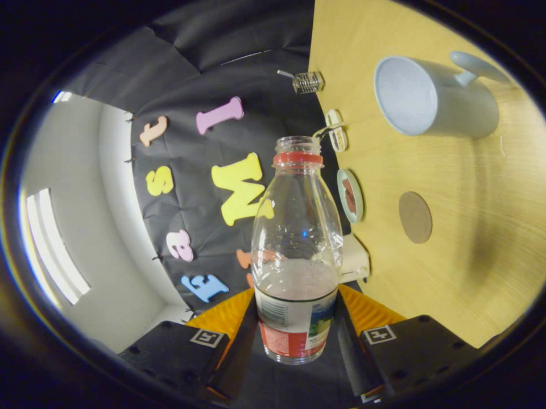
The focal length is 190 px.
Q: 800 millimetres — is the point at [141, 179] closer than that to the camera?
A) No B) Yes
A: A)
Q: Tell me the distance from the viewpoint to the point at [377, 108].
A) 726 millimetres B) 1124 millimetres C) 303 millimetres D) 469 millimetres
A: C)
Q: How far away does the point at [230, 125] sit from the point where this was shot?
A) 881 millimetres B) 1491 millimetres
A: A)
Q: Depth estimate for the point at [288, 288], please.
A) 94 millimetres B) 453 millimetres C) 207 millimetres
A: A)
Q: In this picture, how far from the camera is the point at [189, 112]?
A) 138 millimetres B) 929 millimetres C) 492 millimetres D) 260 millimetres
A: B)
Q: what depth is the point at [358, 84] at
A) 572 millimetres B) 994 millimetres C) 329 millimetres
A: C)
